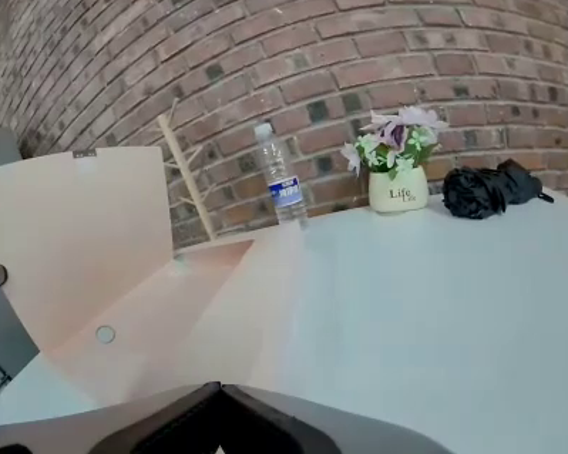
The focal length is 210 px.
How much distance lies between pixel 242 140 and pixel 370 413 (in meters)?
0.549

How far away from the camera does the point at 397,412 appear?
12.0 cm

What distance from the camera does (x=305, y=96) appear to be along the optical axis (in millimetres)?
481

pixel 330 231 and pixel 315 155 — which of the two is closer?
pixel 330 231

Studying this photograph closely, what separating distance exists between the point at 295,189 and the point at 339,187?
154mm

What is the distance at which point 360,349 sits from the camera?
18.2 centimetres

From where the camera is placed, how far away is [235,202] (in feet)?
1.880

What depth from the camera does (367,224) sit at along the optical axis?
432 mm

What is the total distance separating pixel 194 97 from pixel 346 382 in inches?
24.45

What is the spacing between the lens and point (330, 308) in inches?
9.39

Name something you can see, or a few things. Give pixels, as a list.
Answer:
- cover (71, 241)

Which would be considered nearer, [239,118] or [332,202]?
[239,118]

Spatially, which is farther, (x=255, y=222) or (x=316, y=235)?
(x=255, y=222)

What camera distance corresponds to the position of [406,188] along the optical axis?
0.422 metres

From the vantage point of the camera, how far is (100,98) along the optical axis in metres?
0.468

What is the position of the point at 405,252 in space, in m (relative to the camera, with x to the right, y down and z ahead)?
(0.179, 0.031, 0.315)

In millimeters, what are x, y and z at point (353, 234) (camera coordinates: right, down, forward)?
(128, 11, 407)

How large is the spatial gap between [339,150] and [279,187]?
0.624 ft
